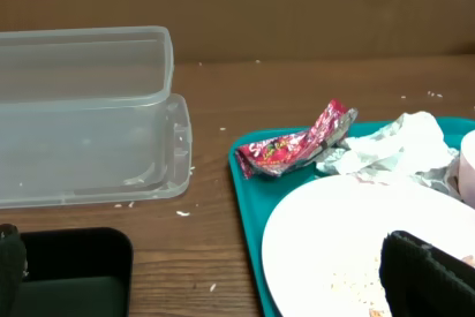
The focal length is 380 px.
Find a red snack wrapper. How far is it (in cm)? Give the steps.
Location: (270, 157)
Endpoints: (243, 171), (356, 114)
Apparent size = √((356 − 243)² + (171 − 114)²) = 127 px
Physical size ≈ 13.3 cm
Depth = focal length × physical size ÷ apparent size = 380 × 13.3 ÷ 127 = 39.8 cm
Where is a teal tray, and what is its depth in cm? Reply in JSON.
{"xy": [261, 190], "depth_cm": 34.9}
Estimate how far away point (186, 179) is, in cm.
36.2
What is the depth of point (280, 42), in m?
0.61
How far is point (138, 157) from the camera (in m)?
0.39
